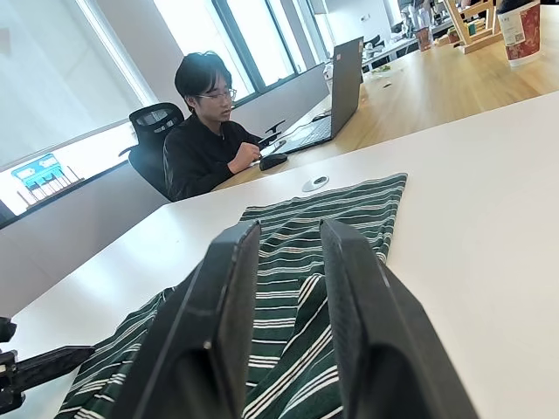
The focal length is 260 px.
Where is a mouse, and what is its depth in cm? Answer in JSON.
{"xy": [268, 161], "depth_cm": 81.6}
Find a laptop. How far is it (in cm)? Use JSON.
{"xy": [344, 70], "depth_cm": 77.5}
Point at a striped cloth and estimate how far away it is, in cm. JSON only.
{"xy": [292, 383], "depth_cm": 19.3}
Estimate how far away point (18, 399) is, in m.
0.301
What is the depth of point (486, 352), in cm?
16.1
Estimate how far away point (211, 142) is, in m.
1.147
